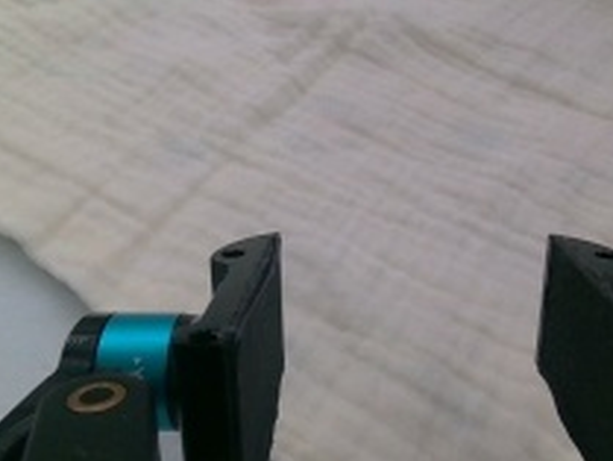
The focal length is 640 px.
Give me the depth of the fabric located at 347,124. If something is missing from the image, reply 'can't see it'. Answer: about 0.216m
